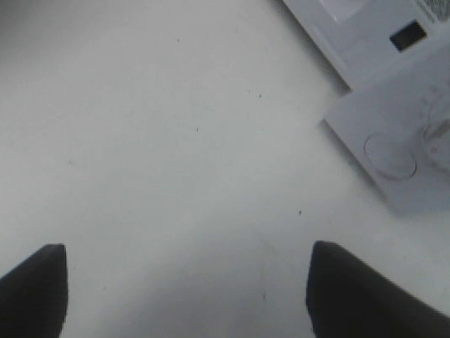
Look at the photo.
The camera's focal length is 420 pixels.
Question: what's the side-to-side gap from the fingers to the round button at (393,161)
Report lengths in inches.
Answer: 5.2 in right

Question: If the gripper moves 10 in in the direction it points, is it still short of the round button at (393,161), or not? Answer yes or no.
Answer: no

